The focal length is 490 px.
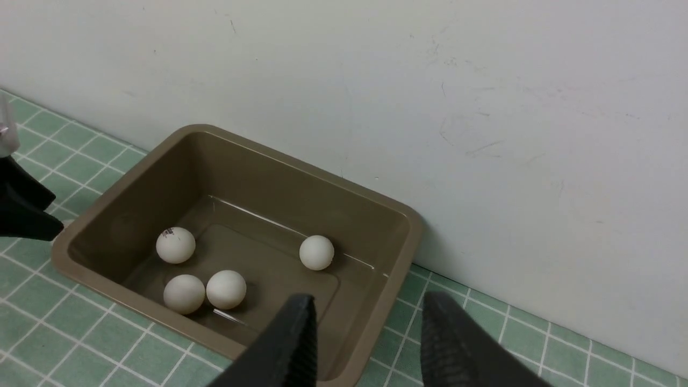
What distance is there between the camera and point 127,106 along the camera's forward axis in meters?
0.636

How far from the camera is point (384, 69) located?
433mm

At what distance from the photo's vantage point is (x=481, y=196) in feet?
1.612

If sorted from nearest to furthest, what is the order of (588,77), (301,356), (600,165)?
(301,356) < (588,77) < (600,165)

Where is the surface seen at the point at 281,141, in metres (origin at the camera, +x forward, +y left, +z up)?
(0.559, 0.084, 0.070)

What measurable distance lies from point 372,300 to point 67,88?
51.0 cm

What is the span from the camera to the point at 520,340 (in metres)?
0.544

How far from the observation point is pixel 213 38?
49.3 cm

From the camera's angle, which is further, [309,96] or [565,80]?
[309,96]

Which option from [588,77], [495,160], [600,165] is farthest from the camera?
[495,160]

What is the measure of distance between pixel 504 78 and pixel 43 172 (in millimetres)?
550

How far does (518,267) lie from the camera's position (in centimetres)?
54.1

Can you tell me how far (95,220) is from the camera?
1.557ft

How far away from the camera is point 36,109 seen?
676mm

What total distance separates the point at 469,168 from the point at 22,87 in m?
0.654

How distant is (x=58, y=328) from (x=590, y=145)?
519 millimetres

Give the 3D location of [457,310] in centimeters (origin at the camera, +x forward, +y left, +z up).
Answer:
(10.3, -2.2, -2.3)

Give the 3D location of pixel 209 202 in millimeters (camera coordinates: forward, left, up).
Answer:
(614, 182, -1)

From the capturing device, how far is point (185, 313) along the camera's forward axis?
504 millimetres

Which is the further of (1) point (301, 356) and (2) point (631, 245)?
(2) point (631, 245)

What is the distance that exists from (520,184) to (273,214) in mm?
298

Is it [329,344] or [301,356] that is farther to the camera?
[329,344]

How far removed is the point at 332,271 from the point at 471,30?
12.25 inches
